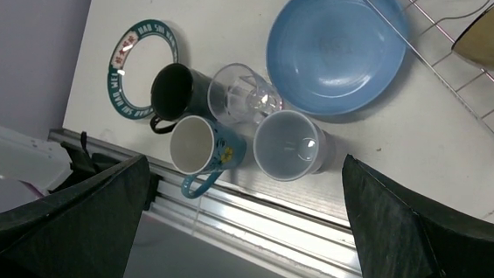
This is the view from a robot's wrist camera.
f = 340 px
(1) Which way, right or left, is the correct direction to pan the camera to centre the large light-blue plate at [335, 54]?
Solution: right
(2) In top-left-origin pixel coordinates, is the y of the cup minus the y of the dark mug negative or positive?
Solution: positive
